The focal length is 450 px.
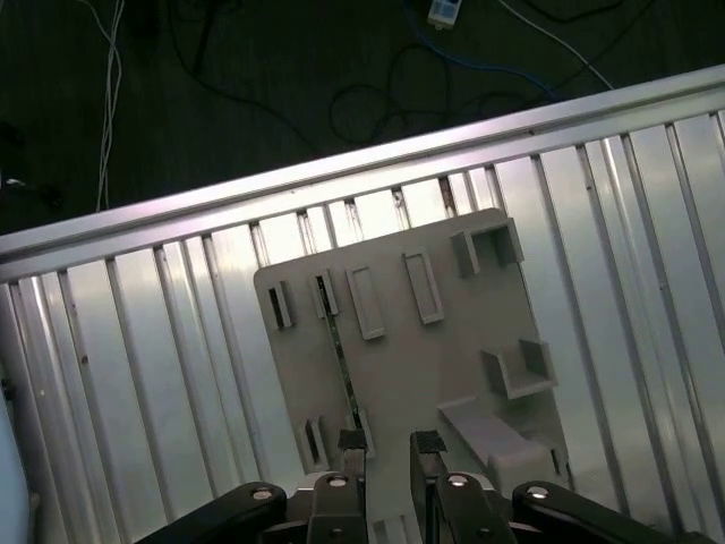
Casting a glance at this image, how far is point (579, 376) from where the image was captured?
36.7 cm

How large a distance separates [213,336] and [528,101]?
1.17 meters

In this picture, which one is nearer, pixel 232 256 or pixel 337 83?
pixel 232 256

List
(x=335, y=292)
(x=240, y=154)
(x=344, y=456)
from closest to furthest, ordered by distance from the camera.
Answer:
(x=344, y=456) < (x=335, y=292) < (x=240, y=154)

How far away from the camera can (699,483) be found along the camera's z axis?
0.37 metres

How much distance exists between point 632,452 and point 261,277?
1.105 ft

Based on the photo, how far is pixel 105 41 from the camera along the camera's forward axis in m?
1.21

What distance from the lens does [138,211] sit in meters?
0.36

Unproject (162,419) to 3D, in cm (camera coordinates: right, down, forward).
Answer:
(-16.1, 11.4, 35.8)

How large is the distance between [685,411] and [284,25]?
49.57 inches

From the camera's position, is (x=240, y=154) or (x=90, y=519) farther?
(x=240, y=154)

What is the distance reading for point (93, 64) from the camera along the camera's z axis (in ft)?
3.97

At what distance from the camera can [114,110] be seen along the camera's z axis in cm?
120.7

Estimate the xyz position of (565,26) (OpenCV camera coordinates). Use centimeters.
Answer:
(56.9, -70.1, 123.8)

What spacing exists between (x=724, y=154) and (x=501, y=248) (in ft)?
0.71

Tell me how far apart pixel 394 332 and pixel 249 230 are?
0.14 meters

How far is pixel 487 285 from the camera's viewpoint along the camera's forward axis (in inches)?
14.19

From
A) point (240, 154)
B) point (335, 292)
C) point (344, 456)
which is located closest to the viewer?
point (344, 456)

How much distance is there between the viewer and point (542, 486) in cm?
11.3

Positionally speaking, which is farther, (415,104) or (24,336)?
(415,104)

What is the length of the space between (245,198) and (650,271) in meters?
0.34

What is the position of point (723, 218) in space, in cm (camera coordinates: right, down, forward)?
(30.5, -5.0, 37.4)

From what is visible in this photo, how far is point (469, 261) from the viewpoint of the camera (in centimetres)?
32.8
